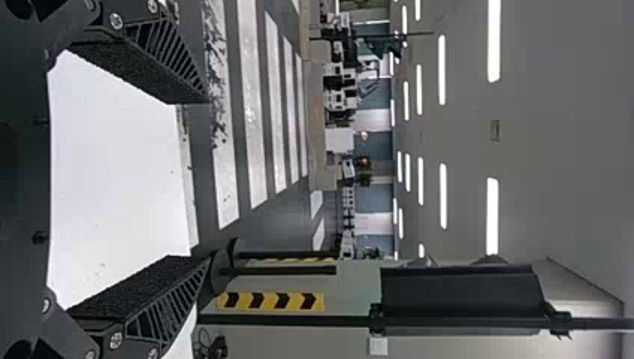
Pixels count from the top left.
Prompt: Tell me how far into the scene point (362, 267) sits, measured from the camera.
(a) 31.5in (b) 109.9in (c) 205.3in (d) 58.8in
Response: b

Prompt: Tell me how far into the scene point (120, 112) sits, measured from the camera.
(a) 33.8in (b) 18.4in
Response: b

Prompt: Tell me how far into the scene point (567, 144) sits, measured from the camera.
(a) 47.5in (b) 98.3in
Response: b

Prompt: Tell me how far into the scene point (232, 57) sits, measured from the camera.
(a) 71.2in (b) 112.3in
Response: b

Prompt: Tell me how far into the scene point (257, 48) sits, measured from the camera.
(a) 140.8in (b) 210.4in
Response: a

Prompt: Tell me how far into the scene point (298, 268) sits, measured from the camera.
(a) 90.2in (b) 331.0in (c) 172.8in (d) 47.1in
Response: a

